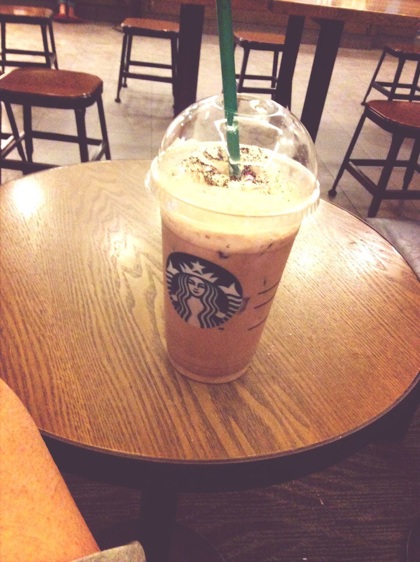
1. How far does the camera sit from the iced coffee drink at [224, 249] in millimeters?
355
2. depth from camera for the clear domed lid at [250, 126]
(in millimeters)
404
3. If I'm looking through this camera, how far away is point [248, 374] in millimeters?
401
